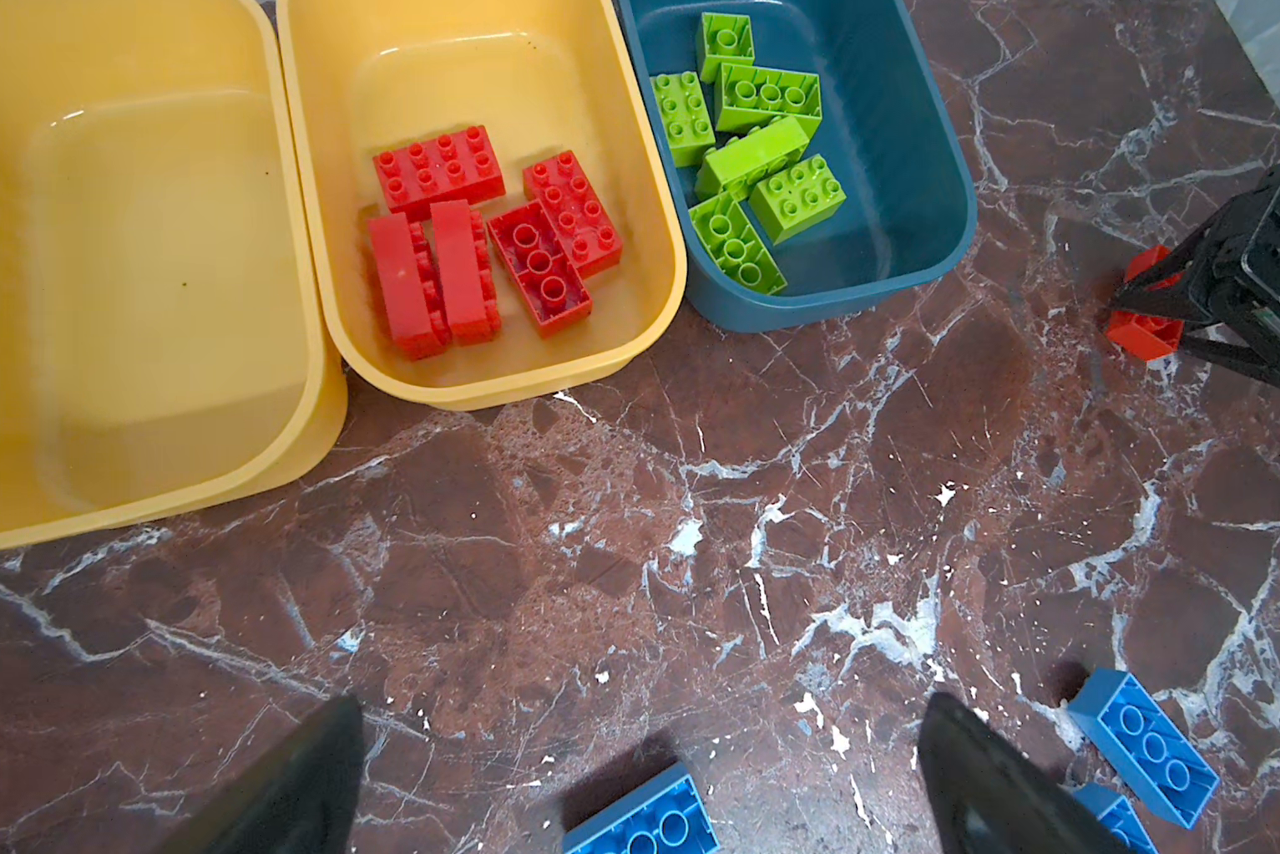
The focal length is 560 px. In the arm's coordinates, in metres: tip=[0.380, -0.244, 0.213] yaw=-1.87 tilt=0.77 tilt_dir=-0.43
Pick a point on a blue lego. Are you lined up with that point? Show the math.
Blue lego: pixel (1141, 743)
Spot straight below the gripper: (585, 639)
Error right in the picture: about 0.285 m
Error up in the picture: about -0.049 m
Picture right, in the arm's axes = (cos(yaw), sin(yaw)) = (cos(-1.87), sin(-1.87)) = (-0.295, -0.956)
Picture up, in the arm's axes = (-sin(yaw), cos(yaw)) = (0.956, -0.295)
Move = error right * picture right + error up * picture up = 0.285 * (-0.295, -0.956) + (-0.049) * (0.956, -0.295) = (-0.131, -0.258) m
Goal = tip + move = (0.380, -0.244) + (-0.131, -0.258) = (0.249, -0.502) m
Distance to move = sqrt((-0.131)^2 + (-0.258)^2) = 0.289 m
Lined up (within 0.02 m)? 0.289 >= 0.02, so no
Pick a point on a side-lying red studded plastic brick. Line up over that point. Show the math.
Side-lying red studded plastic brick: pixel (557, 186)
Spot straight below the gripper: (585, 639)
Error right in the picture: about -0.023 m
Error up in the picture: about 0.227 m
Picture right, in the arm's axes = (cos(yaw), sin(yaw)) = (cos(-1.87), sin(-1.87)) = (-0.295, -0.956)
Picture up, in the arm's axes = (-sin(yaw), cos(yaw)) = (0.956, -0.295)
Move = error right * picture right + error up * picture up = -0.023 * (-0.295, -0.956) + 0.227 * (0.956, -0.295) = (0.224, -0.045) m
Goal = tip + move = (0.380, -0.244) + (0.224, -0.045) = (0.604, -0.289) m
Distance to move = sqrt(0.224^2 + (-0.045)^2) = 0.228 m
Lined up to begin with (within 0.02 m)? 0.228 >= 0.02, so no
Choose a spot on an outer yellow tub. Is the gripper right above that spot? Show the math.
Outer yellow tub: pixel (446, 22)
Spot straight below the gripper: (585, 639)
Error right in the picture: about -0.093 m
Error up in the picture: about 0.328 m
Picture right, in the arm's axes = (cos(yaw), sin(yaw)) = (cos(-1.87), sin(-1.87)) = (-0.295, -0.956)
Picture up, in the arm's axes = (-sin(yaw), cos(yaw)) = (0.956, -0.295)
Move = error right * picture right + error up * picture up = -0.093 * (-0.295, -0.956) + 0.328 * (0.956, -0.295) = (0.341, -0.008) m
Goal = tip + move = (0.380, -0.244) + (0.341, -0.008) = (0.721, -0.252) m
Distance to move = sqrt(0.341^2 + (-0.008)^2) = 0.341 m
Lined up (within 0.02 m)? 0.341 >= 0.02, so no
